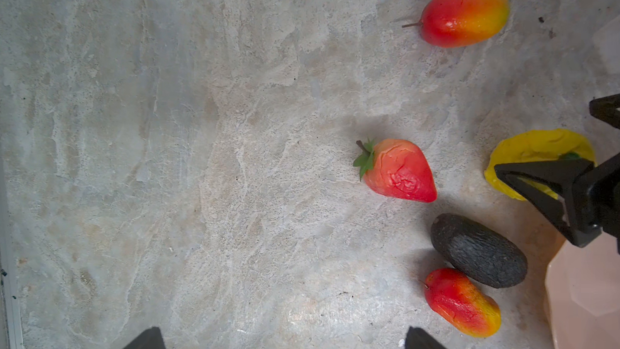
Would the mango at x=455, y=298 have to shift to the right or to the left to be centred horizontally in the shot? left
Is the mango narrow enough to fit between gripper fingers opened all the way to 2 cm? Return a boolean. false
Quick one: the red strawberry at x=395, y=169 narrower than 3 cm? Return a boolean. false
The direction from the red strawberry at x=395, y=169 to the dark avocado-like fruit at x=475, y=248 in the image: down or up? down
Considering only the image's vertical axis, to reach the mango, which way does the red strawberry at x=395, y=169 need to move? down
